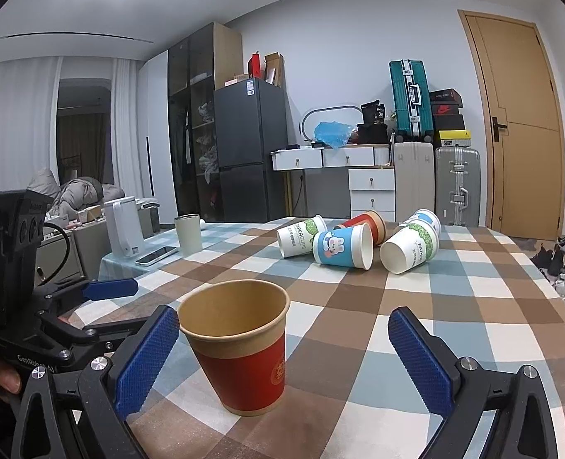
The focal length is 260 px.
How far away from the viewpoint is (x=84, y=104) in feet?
9.749

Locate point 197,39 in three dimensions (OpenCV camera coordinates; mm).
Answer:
(-973, -2190, 2188)

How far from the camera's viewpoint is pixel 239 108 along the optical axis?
2.113 m

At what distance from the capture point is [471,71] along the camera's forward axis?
1.503 meters

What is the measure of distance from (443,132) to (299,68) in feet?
5.171

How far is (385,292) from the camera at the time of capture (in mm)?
311

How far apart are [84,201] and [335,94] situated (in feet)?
7.719

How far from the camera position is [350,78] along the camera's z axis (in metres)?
2.060

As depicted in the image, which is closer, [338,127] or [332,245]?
[332,245]

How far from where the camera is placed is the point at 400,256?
344mm

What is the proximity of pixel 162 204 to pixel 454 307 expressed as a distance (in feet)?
10.715

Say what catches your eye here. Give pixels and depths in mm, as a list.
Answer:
- white kettle (123, 230): 804 mm

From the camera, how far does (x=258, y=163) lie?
2.164m

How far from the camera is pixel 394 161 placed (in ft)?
5.488

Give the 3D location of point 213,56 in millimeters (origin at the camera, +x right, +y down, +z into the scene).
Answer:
(-726, -1839, 2172)

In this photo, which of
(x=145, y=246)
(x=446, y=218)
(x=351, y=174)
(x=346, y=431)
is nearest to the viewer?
(x=346, y=431)

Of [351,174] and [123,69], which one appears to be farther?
[123,69]

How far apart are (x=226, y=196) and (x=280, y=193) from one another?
1.702 ft
